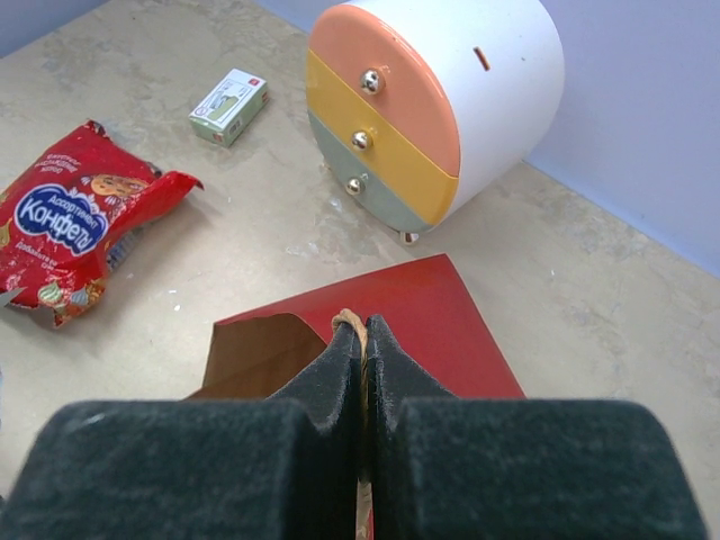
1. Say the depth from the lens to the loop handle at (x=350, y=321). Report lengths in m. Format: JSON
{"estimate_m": 0.138}
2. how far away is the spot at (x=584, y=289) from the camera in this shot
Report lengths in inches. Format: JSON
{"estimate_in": 22.5}
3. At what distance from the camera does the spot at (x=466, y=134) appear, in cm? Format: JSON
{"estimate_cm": 37.9}
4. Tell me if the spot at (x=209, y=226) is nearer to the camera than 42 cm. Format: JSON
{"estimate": false}
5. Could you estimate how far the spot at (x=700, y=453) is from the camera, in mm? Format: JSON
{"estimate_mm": 494}
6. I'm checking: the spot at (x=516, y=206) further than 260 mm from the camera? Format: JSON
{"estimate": true}
